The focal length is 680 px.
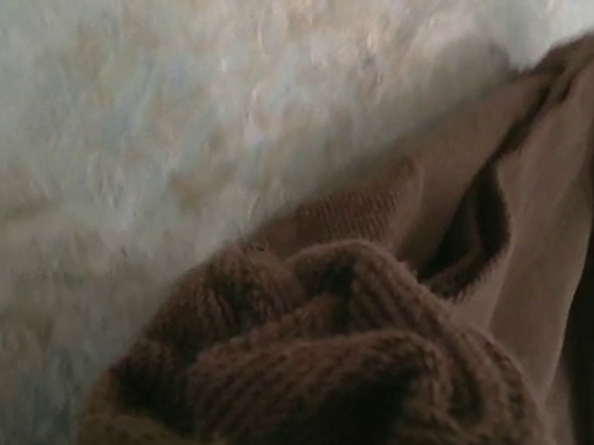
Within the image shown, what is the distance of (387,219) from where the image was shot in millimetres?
137

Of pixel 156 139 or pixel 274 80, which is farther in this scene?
pixel 274 80

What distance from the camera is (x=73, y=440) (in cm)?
9.9

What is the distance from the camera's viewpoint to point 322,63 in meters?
0.15

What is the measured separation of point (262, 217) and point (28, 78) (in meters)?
0.06

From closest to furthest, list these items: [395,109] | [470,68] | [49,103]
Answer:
[49,103]
[395,109]
[470,68]

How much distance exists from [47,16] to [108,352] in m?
0.05

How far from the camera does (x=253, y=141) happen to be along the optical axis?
5.07 inches

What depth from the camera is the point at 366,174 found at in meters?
0.17

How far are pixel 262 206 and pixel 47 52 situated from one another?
54 mm

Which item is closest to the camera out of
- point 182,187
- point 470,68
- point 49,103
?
point 49,103

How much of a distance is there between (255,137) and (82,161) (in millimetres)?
40

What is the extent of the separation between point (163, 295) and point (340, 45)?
0.239 feet

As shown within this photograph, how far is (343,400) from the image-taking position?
72mm

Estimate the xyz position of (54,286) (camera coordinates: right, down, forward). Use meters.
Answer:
(-0.033, 0.009, 0.094)

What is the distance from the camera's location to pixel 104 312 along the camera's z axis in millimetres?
102

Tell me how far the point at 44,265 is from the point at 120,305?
0.02 meters

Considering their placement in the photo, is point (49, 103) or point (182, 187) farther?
point (182, 187)

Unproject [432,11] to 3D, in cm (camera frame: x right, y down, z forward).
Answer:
(4.0, -6.2, 19.5)

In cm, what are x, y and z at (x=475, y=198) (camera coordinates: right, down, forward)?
(4.5, -0.6, 16.7)

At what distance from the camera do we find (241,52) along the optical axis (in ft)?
0.40

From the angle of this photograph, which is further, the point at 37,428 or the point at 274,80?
the point at 274,80

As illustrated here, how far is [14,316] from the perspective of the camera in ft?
0.29
